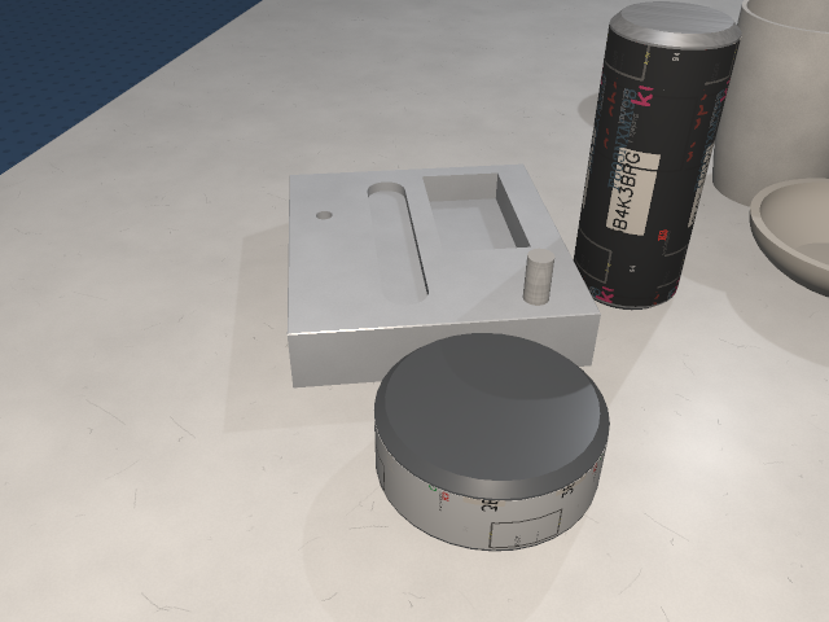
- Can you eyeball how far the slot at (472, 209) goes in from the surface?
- about 16mm
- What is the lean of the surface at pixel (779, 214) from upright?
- about 38 degrees
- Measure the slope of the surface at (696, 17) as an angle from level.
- about 0 degrees
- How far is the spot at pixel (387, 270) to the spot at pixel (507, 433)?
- about 125mm
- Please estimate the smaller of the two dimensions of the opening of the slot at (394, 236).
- about 20mm
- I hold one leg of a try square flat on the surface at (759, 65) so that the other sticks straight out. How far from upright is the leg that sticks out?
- about 89 degrees
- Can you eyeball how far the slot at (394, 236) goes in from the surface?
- about 5mm
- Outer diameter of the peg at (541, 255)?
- about 11mm
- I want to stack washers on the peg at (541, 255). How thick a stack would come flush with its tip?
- about 22mm
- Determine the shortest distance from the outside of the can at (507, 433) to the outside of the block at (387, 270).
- about 10mm
